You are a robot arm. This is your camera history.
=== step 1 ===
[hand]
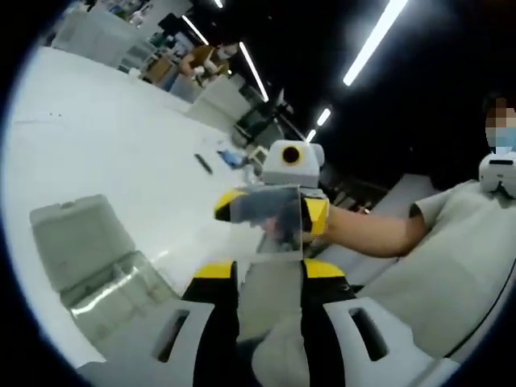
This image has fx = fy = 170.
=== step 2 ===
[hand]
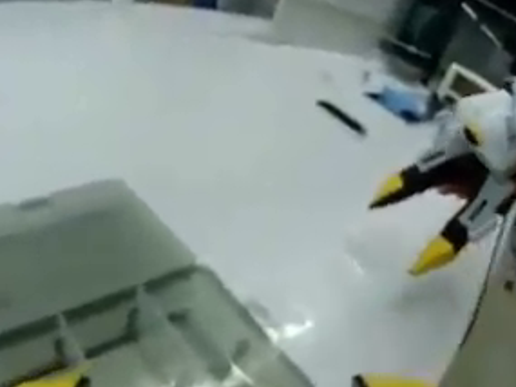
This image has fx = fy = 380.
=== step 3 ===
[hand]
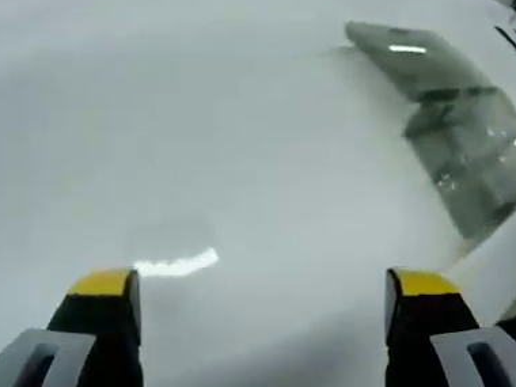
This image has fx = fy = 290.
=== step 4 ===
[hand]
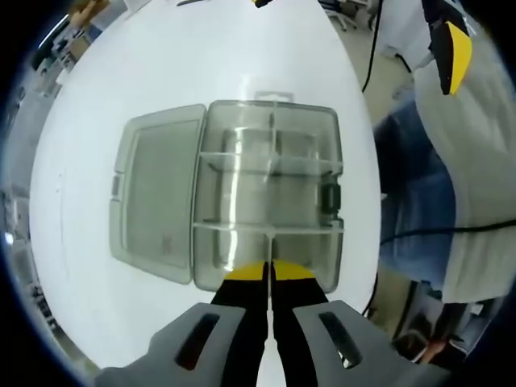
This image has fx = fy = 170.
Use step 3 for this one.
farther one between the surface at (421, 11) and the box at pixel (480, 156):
the surface at (421, 11)
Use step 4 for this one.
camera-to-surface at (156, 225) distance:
5.7 inches
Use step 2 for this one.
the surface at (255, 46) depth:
39.4 inches
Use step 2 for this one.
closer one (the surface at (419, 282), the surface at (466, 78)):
the surface at (419, 282)
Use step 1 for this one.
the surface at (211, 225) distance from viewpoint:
18.5 inches
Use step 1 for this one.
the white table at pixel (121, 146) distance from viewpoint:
13.1 inches
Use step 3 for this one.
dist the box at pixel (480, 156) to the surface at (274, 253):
9.4 inches
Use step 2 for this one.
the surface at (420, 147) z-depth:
32.0 inches
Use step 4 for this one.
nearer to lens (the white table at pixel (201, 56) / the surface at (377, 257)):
the surface at (377, 257)
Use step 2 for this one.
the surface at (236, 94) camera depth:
25.5 inches
